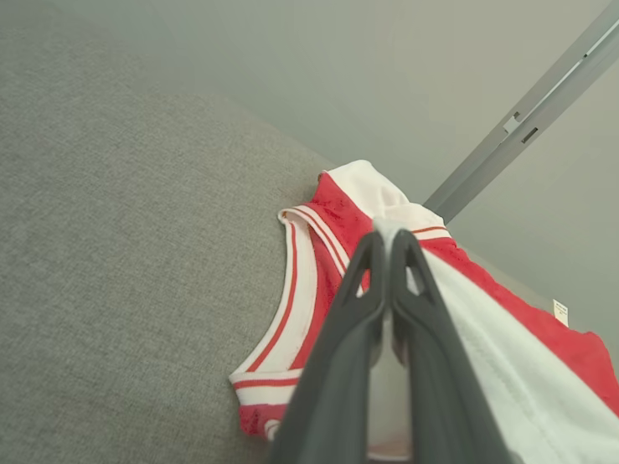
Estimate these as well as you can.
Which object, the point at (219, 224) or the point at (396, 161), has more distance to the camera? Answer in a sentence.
Of the pair the point at (219, 224) and the point at (396, 161), the one farther out is the point at (396, 161).

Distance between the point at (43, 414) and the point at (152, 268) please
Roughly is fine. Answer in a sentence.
The Euclidean distance from the point at (43, 414) to the point at (152, 268) measures 8 centimetres.

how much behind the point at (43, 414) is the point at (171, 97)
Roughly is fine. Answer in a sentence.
Relative to the camera, the point at (171, 97) is deeper than the point at (43, 414) by 20 centimetres.

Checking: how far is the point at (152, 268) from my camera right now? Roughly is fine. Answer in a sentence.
The point at (152, 268) lies at roughly 24 centimetres from the camera.

